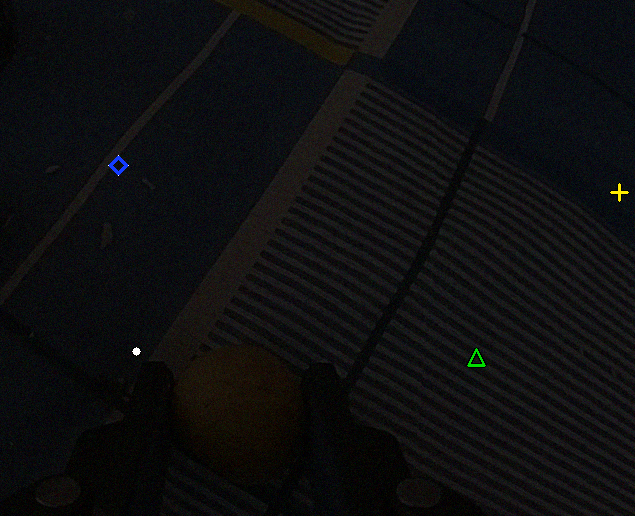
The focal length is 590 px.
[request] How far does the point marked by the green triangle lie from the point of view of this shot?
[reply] Its depth is about 13.7 cm.
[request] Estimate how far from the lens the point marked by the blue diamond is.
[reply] Maybe 13.7 cm.
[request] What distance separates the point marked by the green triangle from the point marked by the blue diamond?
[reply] Looks like 9.9 cm.
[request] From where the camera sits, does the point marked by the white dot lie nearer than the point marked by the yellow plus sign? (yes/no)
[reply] yes
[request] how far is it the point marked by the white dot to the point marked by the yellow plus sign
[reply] Roughly 14.2 cm in a straight line.
